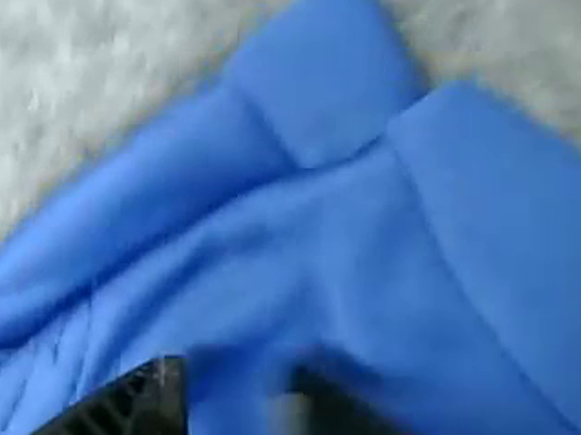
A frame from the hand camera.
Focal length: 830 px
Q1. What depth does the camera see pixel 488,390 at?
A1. 13.7 cm.

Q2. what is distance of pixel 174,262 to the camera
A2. 13.0 cm.

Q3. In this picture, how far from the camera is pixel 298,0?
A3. 12.6 cm.

